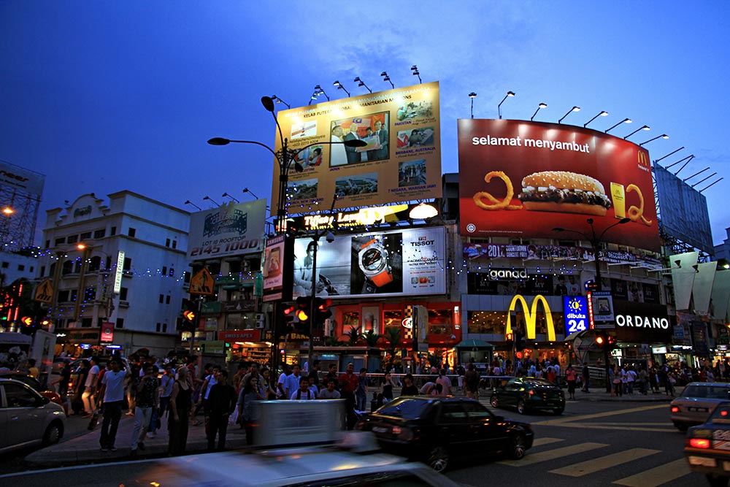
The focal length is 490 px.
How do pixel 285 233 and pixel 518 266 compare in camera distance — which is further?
pixel 518 266

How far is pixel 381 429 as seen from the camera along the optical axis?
9039 millimetres

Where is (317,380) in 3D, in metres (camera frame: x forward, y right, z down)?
(15.18, -1.46, 4.24)

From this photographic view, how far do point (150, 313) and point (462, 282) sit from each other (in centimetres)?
3592

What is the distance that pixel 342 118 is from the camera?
49.8 meters

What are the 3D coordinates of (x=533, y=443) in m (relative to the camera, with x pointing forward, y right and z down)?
(11.85, 4.08, 4.83)

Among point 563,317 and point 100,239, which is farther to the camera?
point 100,239

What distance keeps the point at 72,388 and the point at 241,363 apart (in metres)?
7.92

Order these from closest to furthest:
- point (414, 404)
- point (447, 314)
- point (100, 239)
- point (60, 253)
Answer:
point (414, 404) < point (60, 253) < point (447, 314) < point (100, 239)

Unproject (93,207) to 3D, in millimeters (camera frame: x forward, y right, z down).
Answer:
(58469, -32297, -4260)

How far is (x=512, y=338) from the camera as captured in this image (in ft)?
126

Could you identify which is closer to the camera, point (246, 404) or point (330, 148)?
point (246, 404)

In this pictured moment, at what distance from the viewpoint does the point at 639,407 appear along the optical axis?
22.1 meters

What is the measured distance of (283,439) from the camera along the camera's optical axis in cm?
355

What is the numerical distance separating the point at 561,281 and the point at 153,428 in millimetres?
43230

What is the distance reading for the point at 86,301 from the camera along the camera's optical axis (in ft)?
176

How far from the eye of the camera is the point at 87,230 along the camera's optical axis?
189ft

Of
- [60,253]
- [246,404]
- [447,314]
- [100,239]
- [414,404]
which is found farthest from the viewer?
[100,239]

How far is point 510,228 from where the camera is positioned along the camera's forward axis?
4609 cm

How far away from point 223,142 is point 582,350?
4086 cm

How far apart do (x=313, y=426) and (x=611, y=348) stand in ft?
91.5

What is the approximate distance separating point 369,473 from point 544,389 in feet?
58.0

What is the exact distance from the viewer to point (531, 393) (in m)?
18.6
